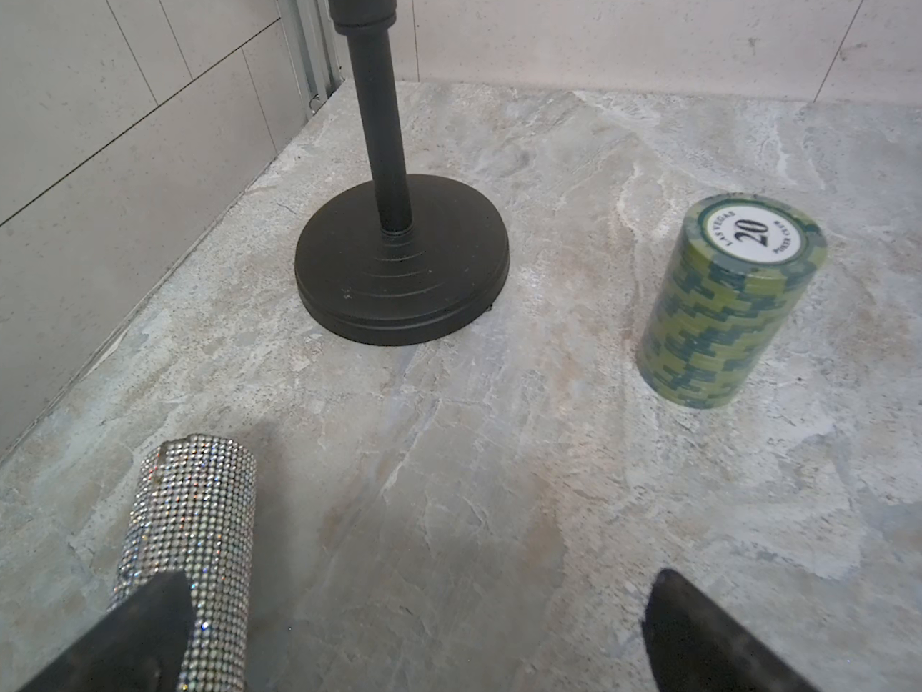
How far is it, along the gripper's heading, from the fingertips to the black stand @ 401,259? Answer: 161 mm
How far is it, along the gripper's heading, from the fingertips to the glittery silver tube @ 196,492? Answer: 49 mm
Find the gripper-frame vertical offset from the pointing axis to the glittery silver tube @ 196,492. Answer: 27 mm down
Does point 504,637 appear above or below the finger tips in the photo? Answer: below
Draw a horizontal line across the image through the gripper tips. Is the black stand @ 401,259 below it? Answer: no
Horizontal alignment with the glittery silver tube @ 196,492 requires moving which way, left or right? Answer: left
